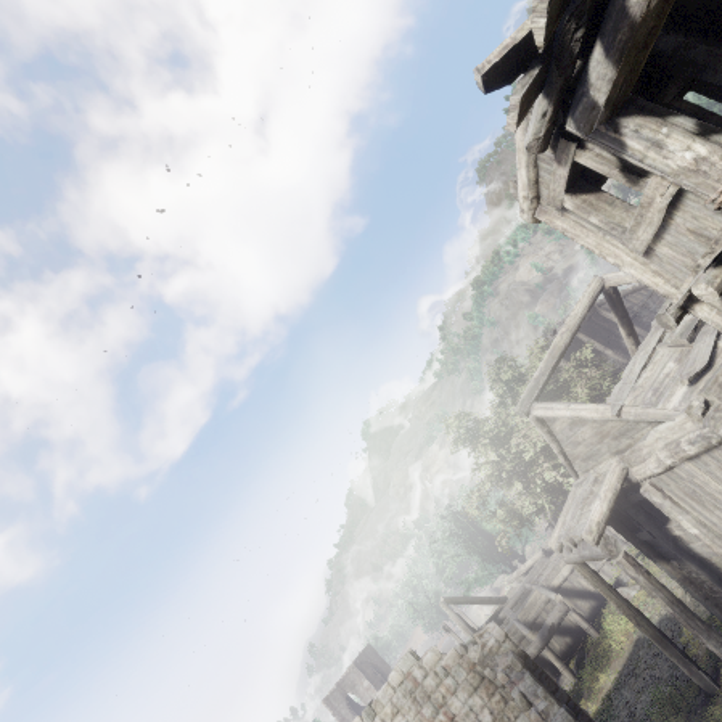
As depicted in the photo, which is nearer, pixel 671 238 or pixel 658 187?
pixel 658 187

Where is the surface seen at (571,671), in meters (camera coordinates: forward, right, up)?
(27.54, 10.03, -14.83)

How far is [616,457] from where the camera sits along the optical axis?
15.2 meters

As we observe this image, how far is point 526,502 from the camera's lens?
28.3 meters

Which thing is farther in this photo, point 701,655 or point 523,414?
point 701,655

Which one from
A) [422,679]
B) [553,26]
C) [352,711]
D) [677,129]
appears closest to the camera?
[553,26]

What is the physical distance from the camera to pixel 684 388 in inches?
463

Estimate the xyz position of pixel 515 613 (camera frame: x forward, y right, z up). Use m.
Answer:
(31.75, 8.59, -14.14)

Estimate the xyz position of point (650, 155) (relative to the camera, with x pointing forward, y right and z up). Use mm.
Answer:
(6068, 3295, 2409)

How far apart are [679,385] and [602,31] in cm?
881

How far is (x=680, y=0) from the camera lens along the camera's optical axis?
261 inches

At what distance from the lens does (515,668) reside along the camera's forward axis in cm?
1615

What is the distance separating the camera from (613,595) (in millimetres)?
18154

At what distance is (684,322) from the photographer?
12.9m

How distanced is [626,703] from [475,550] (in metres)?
22.9

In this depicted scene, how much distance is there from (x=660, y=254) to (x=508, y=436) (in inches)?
792

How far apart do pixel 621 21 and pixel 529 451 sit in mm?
22207

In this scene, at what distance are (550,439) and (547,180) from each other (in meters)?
10.8

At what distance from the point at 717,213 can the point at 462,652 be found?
16070 millimetres

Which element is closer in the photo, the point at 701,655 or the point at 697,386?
the point at 697,386

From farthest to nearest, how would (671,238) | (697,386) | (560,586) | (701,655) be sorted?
(560,586) → (701,655) → (697,386) → (671,238)

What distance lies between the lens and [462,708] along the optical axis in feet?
56.9

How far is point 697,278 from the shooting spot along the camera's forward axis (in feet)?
23.2
